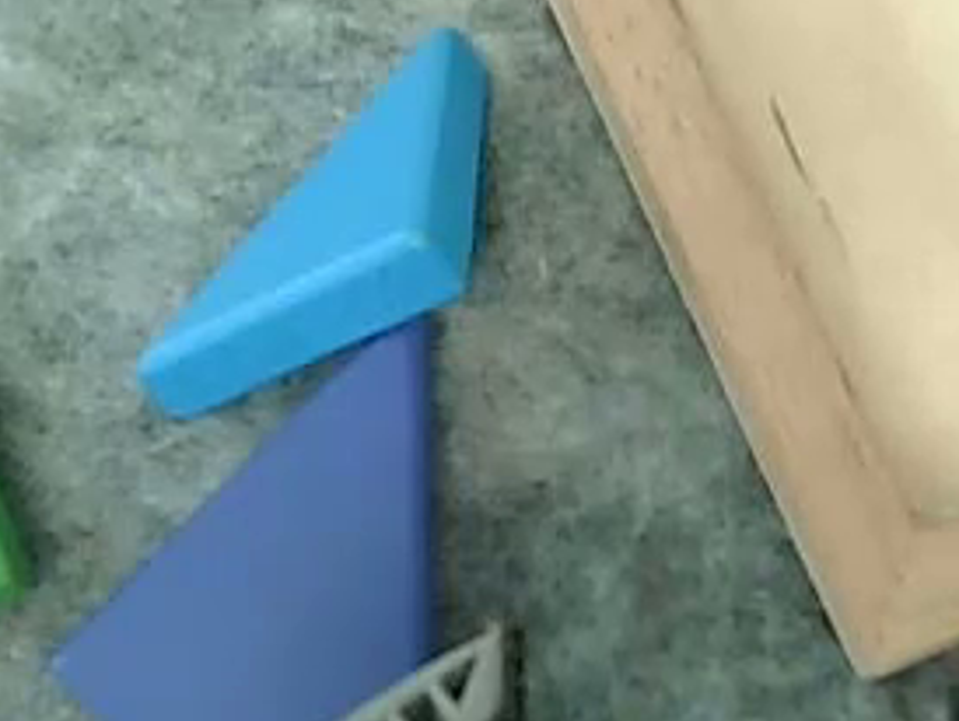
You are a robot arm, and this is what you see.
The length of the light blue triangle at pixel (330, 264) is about 39 millimetres.
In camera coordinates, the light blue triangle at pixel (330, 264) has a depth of 148 millimetres.
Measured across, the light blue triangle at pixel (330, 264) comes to 18 millimetres.
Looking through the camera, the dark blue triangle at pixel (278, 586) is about 146 millimetres away.
